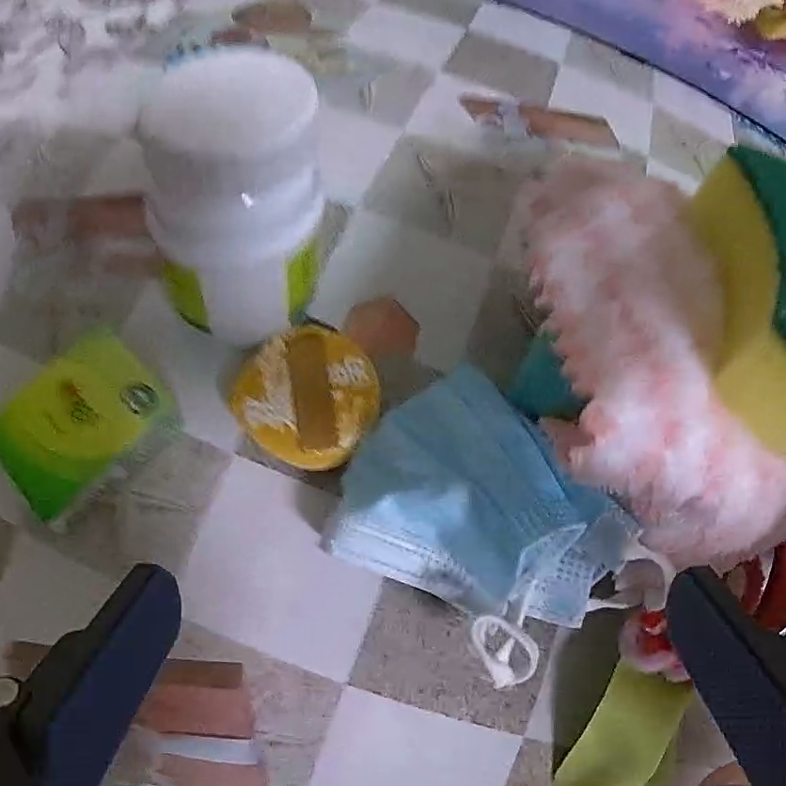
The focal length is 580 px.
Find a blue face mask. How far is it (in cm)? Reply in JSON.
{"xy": [461, 504], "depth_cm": 16.5}
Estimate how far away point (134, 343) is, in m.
0.21
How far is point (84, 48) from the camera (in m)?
0.27
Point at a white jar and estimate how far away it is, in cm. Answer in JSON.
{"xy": [226, 121], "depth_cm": 12.9}
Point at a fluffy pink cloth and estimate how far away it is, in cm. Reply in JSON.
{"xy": [622, 275], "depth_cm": 14.0}
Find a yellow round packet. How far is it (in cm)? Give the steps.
Pixel: (305, 398)
Endpoints: (269, 452), (346, 337)
Apparent size = sqrt((346 - 269)^2 + (452 - 337)^2) = 138 px
Physical size: about 5.0 cm
Distance = focal length * physical size / apparent size = 580 * 5.0 / 138 = 21.0 cm
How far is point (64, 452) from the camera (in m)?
0.17
